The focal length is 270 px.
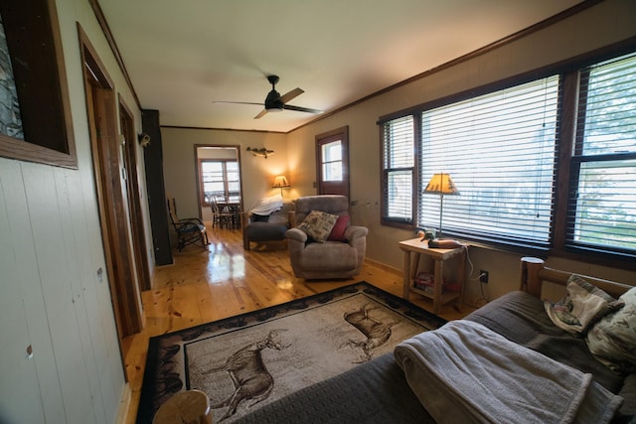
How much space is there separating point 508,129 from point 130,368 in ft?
11.5

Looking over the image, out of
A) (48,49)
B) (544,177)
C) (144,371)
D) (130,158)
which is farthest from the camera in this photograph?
(130,158)

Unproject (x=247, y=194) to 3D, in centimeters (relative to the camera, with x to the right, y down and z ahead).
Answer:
(-159, -41, 607)

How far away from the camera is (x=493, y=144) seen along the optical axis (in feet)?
8.12

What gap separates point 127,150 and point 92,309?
2289 millimetres

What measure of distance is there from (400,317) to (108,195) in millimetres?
2620

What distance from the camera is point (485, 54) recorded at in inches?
96.3

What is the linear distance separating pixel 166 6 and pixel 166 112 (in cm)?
293

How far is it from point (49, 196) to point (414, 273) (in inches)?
115

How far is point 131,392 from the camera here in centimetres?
162

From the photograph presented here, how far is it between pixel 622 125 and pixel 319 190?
3940 mm

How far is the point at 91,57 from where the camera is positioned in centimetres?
159

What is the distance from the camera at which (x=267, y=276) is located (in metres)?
3.52

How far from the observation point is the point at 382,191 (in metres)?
3.66

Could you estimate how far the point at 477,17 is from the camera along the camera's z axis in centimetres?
197

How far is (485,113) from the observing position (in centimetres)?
252

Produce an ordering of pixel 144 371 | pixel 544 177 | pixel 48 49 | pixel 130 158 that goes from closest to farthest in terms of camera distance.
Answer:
1. pixel 48 49
2. pixel 144 371
3. pixel 544 177
4. pixel 130 158

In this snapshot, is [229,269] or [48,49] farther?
[229,269]

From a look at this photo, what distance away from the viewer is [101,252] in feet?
4.93

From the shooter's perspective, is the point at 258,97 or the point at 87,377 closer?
the point at 87,377

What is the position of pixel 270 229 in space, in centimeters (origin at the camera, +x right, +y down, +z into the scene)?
(-82, 31, 466)

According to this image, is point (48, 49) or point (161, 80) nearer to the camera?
point (48, 49)

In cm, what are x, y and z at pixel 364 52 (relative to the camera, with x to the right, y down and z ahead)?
(43, -148, 248)
